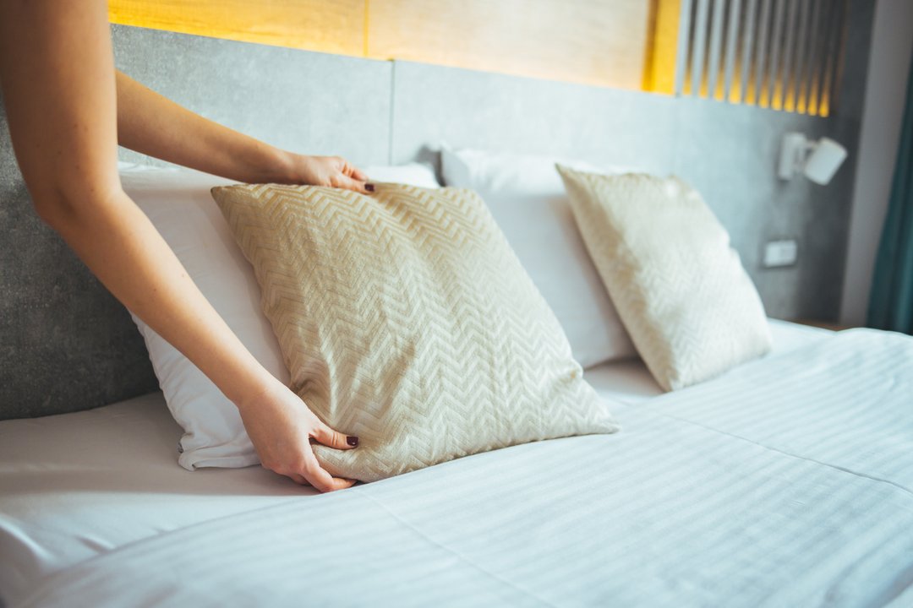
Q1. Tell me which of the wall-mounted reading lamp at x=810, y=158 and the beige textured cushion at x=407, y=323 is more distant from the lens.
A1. wall-mounted reading lamp

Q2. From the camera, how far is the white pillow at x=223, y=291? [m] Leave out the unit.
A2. 1.27

